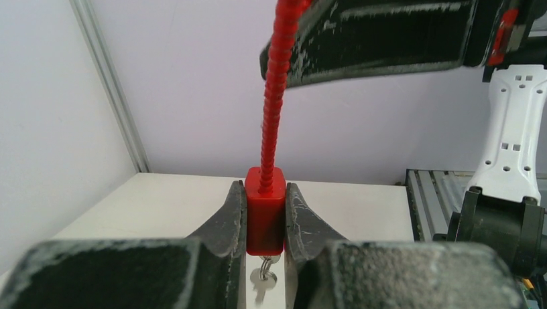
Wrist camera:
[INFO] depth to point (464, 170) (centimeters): 62.2
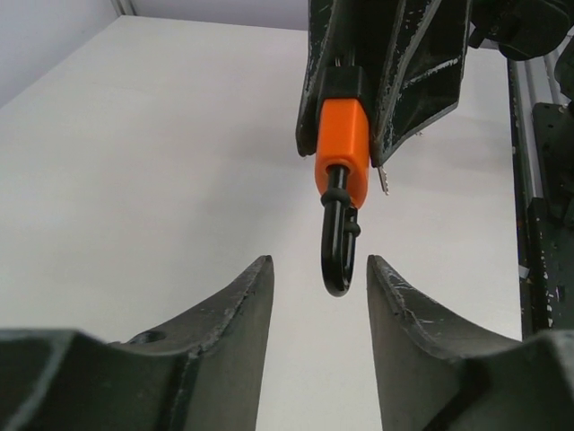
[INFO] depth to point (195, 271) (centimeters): 37.7
